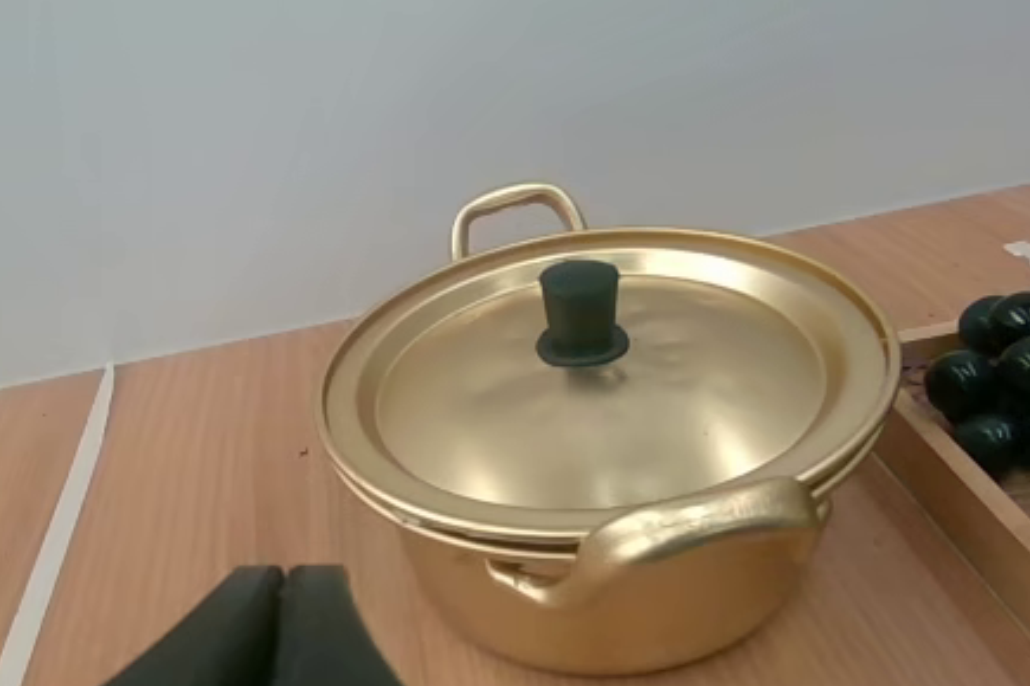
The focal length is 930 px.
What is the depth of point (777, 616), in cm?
28.0
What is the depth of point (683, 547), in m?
0.187
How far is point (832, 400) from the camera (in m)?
0.244
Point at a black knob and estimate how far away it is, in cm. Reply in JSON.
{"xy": [583, 337], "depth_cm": 27.4}
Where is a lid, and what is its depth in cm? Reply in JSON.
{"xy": [567, 379], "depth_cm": 26.7}
